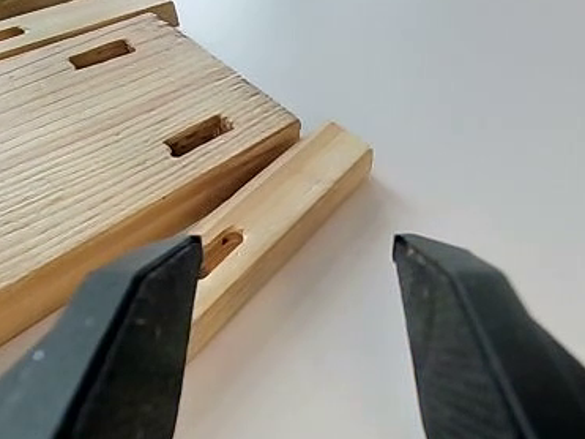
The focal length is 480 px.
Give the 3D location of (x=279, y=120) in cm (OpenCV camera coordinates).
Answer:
(-0.6, -5.0, 24.4)

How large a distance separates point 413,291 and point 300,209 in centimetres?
12.6

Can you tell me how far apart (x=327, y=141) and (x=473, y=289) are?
0.576 feet

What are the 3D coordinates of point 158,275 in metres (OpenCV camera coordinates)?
(-0.022, 0.009, 0.080)

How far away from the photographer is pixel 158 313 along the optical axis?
7.8 cm

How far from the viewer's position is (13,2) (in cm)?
30.8

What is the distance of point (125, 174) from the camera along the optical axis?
0.214m

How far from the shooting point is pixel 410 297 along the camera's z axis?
0.301ft

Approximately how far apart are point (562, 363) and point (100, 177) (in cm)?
19.5

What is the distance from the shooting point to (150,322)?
0.245ft

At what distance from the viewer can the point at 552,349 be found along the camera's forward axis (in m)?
0.061

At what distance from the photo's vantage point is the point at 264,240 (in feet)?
0.660

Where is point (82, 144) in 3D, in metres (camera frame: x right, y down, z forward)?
(-0.095, -0.034, 0.224)

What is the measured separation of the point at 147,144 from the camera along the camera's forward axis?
0.748 ft

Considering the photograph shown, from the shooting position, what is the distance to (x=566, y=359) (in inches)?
2.38

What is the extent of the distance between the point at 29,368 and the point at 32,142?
0.187 metres
